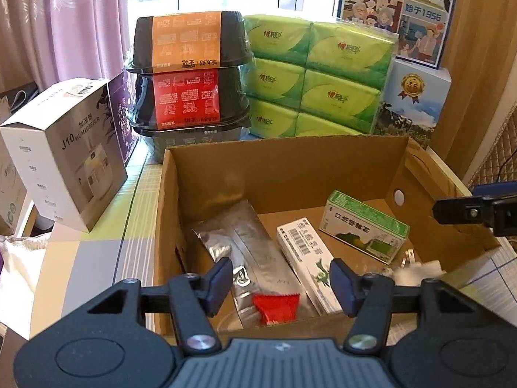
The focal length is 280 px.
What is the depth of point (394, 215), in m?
0.431
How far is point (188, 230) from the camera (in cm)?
36.6
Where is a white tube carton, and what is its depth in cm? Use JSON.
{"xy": [306, 257], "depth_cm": 29.1}
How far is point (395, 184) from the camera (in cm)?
42.2
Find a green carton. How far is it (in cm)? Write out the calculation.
Position in the image: (365, 226)
Opposite edges: (324, 207), (402, 247)
Span in pixels = √((402 - 324)² + (247 - 207)²) = 88 px
Physical span ≈ 11.6 cm
Depth = focal length · physical span / span in pixels = 280 · 11.6 / 88 = 36.9 cm
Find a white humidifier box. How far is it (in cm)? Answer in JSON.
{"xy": [66, 150], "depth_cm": 26.2}
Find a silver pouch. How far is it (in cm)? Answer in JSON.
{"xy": [243, 250], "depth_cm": 30.0}
